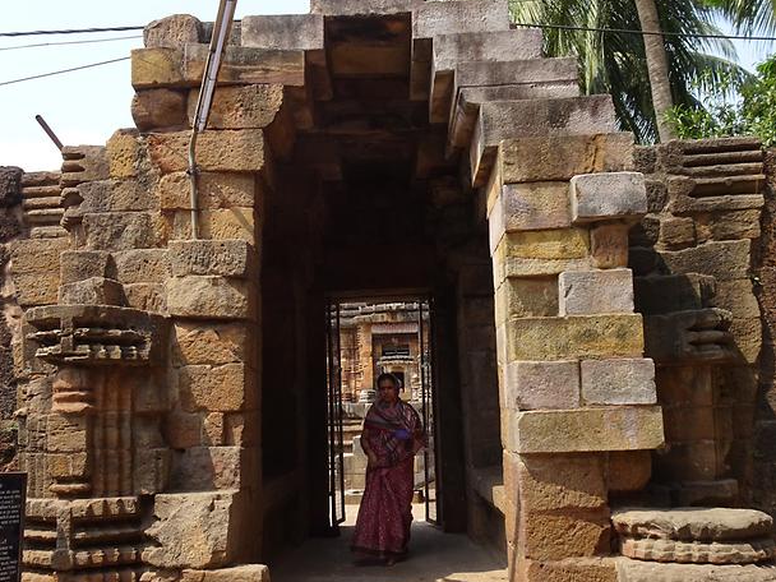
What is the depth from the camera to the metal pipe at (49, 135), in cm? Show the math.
Opposite edges: (35, 114), (64, 152)
Actual size across the line of sight ≈ 37.1 cm
Size in pixels = √((64 − 35)² + (152 − 114)²) = 48 px
Focal length ≈ 760 px
Distance = focal length × actual size / size in pixels = 760 × 37.1 / 48 = 587.4 cm
